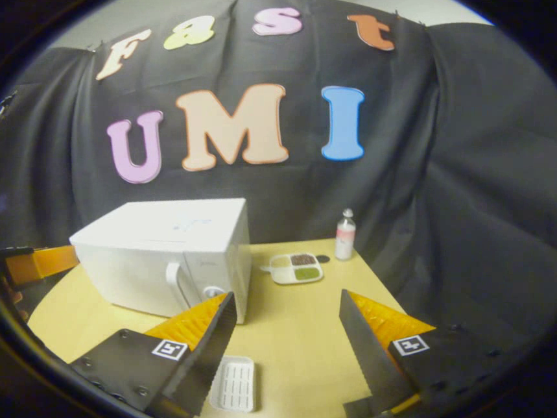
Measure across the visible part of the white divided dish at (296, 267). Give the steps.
True size ≈ 16.9 cm
Opposite edges: (266, 271), (320, 266)
Size in pixels = √((320 - 266)² + (271 - 266)²) = 54 px
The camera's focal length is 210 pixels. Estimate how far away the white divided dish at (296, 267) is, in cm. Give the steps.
Depth = focal length × true size / size in pixels = 210 × 16.9 / 54 = 65.7 cm
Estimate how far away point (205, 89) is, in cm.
55.2
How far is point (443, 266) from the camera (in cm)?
66.5
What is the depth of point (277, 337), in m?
0.377
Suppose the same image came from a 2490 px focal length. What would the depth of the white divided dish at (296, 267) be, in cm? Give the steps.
Depth = focal length × true size / size in pixels = 2490 × 16.9 / 54 = 779.3 cm
